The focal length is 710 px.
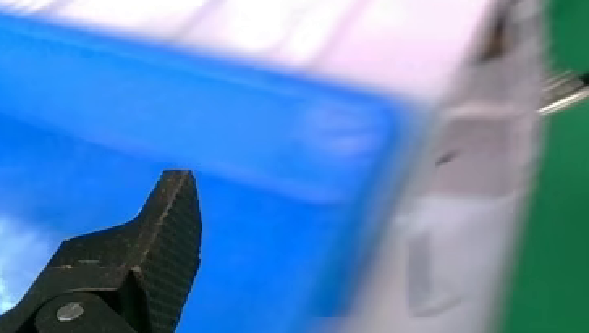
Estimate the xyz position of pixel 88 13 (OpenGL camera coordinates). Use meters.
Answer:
(-0.158, 0.119, -0.563)

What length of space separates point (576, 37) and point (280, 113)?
109.9cm

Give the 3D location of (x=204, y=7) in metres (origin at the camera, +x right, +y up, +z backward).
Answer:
(-0.068, 0.125, -0.555)

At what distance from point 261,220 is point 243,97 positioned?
0.216ft

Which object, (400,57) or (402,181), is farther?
(400,57)

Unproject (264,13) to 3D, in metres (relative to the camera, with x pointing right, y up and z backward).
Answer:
(-0.022, 0.118, -0.542)

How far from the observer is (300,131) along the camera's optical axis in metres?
0.361

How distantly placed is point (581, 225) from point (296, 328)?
20.49 inches

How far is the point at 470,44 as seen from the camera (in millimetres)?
471

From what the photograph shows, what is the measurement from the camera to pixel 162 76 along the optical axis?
15.04 inches

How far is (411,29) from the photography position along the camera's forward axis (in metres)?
0.506

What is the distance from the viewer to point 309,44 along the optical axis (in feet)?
1.669

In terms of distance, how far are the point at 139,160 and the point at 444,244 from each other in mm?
532

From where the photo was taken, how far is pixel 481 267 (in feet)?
2.668

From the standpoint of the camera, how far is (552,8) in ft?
4.167

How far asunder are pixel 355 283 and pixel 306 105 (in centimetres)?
9.4

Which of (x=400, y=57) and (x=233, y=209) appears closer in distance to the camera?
(x=233, y=209)

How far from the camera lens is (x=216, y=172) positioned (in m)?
0.408

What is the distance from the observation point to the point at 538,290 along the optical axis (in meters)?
0.634

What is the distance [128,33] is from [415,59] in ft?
0.701
